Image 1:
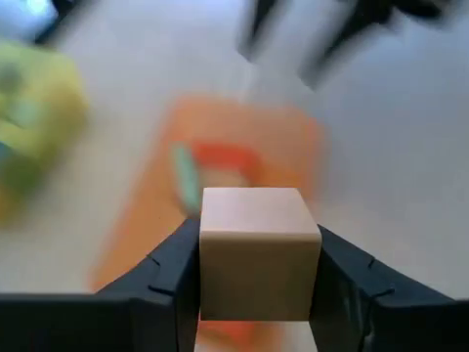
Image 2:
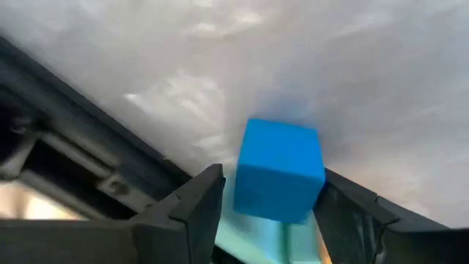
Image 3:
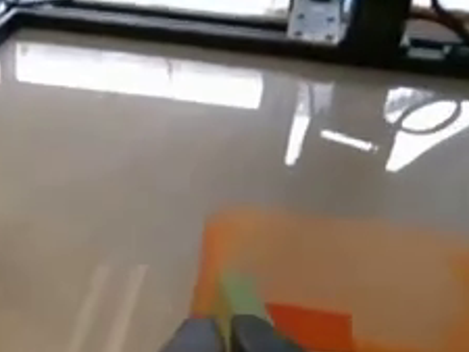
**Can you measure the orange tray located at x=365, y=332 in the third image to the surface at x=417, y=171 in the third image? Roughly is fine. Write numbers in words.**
twenty centimetres

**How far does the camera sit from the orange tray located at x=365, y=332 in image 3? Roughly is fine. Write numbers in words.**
thirty-five centimetres

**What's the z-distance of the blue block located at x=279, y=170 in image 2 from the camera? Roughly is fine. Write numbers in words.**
eight centimetres

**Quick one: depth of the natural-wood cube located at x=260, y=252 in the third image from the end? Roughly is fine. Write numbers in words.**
eight centimetres

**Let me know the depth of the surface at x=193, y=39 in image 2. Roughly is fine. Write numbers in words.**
nine centimetres

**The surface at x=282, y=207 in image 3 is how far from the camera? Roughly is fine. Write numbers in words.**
forty-six centimetres

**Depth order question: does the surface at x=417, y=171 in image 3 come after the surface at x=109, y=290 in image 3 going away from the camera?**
yes

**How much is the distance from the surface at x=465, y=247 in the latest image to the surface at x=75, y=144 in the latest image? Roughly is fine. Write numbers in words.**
twenty-nine centimetres

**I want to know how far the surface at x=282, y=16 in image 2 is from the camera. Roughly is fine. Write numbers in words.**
eight centimetres

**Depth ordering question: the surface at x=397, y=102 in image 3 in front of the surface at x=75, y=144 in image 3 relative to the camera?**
no

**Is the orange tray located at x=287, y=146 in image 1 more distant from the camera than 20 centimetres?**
yes

